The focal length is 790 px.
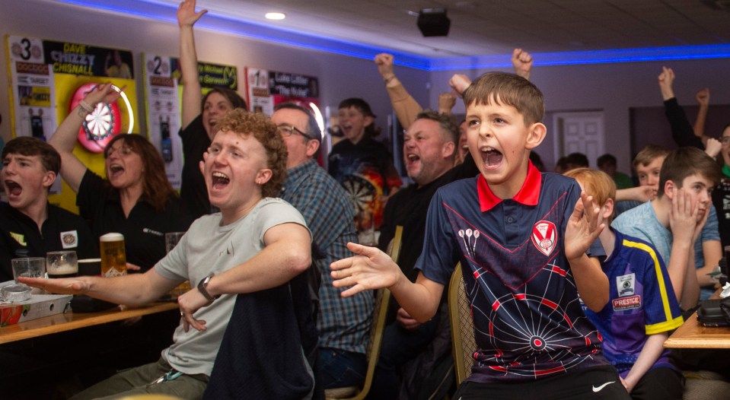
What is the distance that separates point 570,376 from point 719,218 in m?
2.41

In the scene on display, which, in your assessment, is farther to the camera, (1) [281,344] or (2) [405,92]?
(2) [405,92]

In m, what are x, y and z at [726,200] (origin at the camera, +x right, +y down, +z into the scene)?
(1.89, 0.00, 4.14)

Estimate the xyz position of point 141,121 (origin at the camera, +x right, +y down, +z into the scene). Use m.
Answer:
(-1.94, -0.68, 6.86)

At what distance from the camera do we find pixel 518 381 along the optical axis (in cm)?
220

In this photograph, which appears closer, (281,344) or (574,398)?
(574,398)

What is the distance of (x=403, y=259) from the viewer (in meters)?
3.75

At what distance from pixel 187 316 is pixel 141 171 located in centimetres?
193

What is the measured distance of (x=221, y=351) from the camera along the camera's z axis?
2502mm

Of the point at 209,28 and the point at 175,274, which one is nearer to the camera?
the point at 175,274

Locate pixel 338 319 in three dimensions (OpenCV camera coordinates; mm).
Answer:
(-109, 487, 3230)

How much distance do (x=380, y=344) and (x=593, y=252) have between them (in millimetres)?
1264

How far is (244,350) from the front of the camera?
8.17ft

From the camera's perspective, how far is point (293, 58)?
29.5 feet

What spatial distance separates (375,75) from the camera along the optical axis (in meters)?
10.6

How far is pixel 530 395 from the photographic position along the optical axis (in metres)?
2.15

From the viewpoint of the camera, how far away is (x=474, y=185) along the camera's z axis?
2.36 metres

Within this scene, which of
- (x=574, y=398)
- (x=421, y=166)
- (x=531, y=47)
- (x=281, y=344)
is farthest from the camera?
(x=531, y=47)

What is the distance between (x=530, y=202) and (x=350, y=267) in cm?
60

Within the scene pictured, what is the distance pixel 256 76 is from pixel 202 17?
3.19 feet

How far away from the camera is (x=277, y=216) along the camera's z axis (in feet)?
8.64

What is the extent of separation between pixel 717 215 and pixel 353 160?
383 cm

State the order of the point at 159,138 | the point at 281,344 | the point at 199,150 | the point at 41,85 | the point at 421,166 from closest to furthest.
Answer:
the point at 281,344
the point at 421,166
the point at 199,150
the point at 41,85
the point at 159,138
